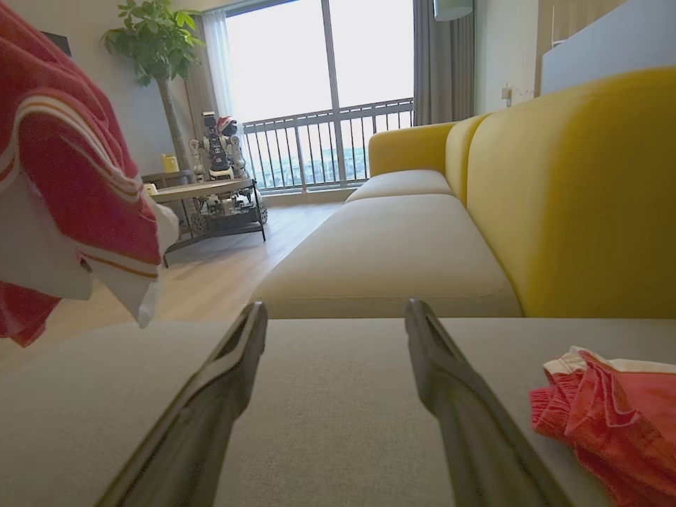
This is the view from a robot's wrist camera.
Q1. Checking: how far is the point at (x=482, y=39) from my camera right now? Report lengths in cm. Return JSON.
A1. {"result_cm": 250.2}

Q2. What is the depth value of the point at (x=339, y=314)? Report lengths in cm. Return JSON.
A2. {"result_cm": 69.3}

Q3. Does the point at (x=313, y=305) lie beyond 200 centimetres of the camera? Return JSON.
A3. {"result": false}

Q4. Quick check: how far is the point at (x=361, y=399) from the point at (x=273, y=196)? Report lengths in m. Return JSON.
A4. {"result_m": 3.541}

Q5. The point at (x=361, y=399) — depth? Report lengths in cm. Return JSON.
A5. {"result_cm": 33.0}

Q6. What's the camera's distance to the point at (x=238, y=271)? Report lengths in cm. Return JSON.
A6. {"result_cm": 188.5}

